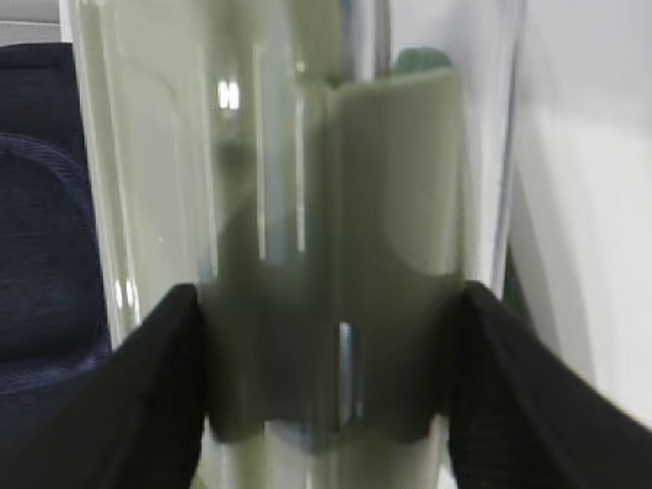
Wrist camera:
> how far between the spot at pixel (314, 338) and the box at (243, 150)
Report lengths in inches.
1 in
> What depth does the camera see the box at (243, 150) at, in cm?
10 cm
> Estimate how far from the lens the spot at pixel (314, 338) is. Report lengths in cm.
10 cm
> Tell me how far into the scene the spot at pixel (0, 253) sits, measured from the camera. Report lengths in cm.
34 cm
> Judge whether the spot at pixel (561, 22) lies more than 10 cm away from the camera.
yes
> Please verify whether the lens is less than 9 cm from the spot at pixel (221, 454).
no
